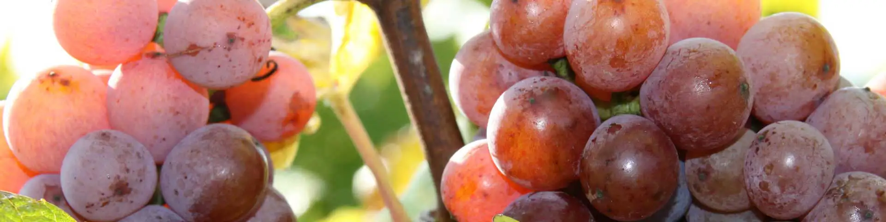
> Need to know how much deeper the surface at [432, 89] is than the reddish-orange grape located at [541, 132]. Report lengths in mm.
approx. 35 mm
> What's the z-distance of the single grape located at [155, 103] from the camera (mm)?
approx. 173 mm
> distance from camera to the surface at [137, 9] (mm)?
approx. 172 mm
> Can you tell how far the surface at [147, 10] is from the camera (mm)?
approx. 173 mm
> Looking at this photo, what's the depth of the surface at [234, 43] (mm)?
approx. 170 mm
